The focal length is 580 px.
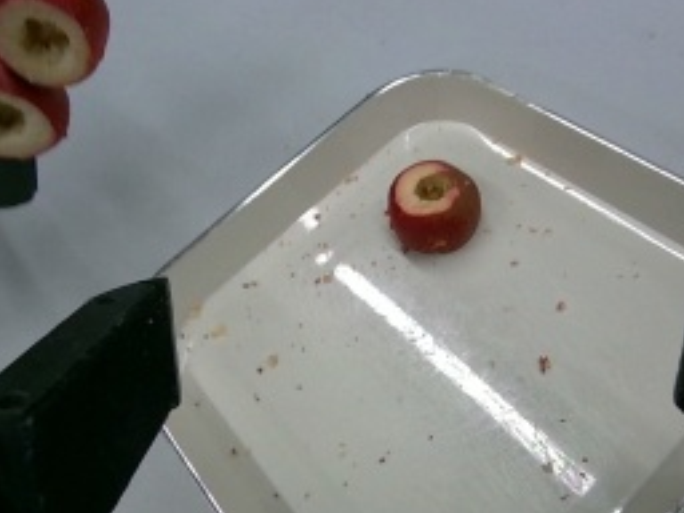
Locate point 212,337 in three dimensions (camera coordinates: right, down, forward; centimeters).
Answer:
(-4.2, 2.7, 19.3)

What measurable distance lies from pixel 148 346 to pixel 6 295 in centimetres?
18.6

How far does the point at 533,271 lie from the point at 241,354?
0.308ft

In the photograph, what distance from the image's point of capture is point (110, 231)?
238 mm

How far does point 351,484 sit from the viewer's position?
0.506 feet

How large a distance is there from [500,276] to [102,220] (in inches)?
6.43

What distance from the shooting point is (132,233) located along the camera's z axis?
9.22 inches

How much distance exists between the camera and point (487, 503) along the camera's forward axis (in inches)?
5.58

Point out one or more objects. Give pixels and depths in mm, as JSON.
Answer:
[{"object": "white tray", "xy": [663, 215], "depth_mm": 162}]

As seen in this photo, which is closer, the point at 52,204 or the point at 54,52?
the point at 54,52

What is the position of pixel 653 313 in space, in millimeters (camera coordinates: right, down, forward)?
(85, 16, 154)

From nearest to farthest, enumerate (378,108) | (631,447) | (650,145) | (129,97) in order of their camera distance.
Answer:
(631,447) < (650,145) < (378,108) < (129,97)

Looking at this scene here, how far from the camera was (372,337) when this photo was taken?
0.575 ft

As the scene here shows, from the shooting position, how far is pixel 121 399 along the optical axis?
7.5 cm

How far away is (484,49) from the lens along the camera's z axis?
0.233 metres

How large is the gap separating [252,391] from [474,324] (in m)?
0.070

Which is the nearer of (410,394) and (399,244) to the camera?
(410,394)

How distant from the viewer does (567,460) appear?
14.1 centimetres
